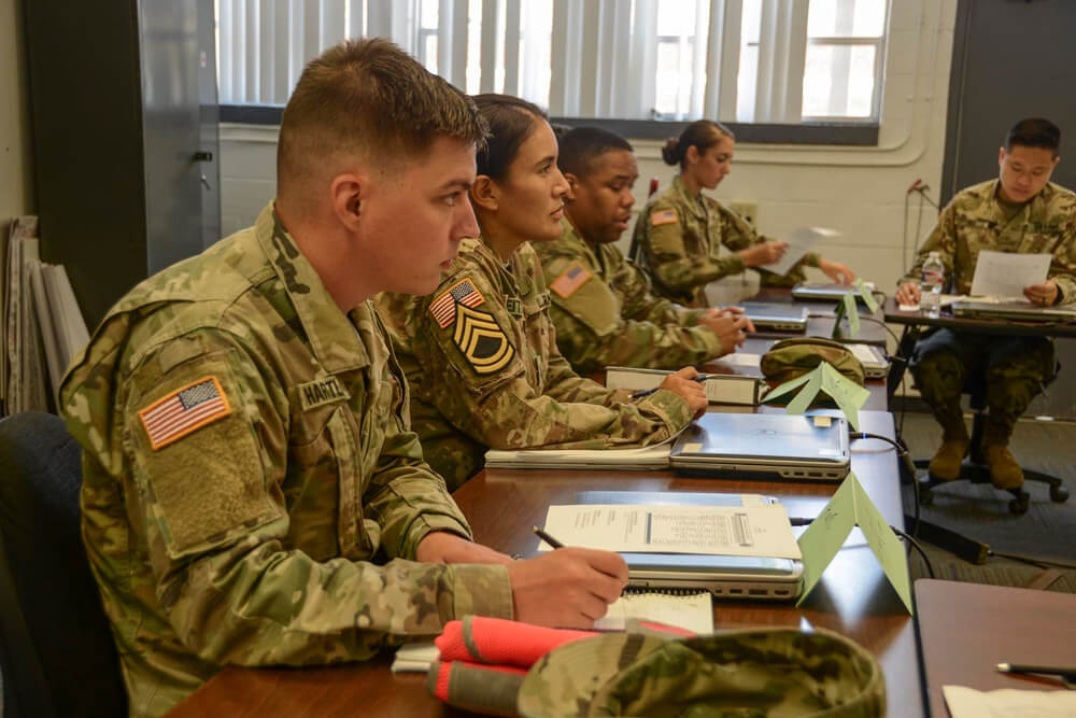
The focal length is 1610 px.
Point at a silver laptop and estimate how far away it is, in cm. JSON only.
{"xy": [702, 564], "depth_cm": 178.4}
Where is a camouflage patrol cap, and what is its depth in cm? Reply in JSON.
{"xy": [809, 359], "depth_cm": 290.7}
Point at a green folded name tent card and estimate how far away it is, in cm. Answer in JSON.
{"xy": [838, 531], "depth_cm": 177.5}
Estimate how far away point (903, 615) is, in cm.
175.2
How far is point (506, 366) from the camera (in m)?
2.36
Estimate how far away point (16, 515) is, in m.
1.69
